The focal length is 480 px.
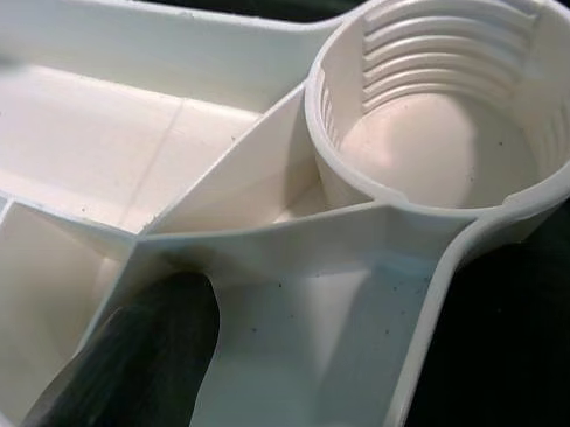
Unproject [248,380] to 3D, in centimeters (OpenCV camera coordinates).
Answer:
(-0.7, 3.4, 9.6)

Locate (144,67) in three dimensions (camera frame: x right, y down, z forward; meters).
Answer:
(-0.041, -0.042, 0.140)

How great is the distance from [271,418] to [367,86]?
0.233 ft

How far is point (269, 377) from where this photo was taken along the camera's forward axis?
0.096 meters

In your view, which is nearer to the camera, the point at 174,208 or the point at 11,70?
the point at 174,208

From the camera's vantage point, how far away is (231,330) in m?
0.099

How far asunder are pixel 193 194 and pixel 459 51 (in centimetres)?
6.2

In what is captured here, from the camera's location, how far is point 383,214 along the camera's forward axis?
0.078m

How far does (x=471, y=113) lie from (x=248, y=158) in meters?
0.050

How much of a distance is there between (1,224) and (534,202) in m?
0.106

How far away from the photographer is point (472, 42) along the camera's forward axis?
0.304ft

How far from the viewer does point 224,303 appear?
0.101 meters

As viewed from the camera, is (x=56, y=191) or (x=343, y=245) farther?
(x=56, y=191)

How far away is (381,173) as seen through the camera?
0.102 m

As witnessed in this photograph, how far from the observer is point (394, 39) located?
9.4 cm

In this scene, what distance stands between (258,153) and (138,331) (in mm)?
47

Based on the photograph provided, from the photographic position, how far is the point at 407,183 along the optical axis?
10.0 centimetres

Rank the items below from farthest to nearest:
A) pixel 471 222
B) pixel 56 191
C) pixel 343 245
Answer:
pixel 56 191, pixel 343 245, pixel 471 222

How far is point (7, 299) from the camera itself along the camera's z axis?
0.309 feet

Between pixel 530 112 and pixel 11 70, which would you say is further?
pixel 11 70

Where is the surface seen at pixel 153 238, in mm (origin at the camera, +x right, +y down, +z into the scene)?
(-24, 5, 90)

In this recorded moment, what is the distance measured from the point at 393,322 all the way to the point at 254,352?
0.029 meters

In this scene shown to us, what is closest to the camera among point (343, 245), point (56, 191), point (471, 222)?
point (471, 222)
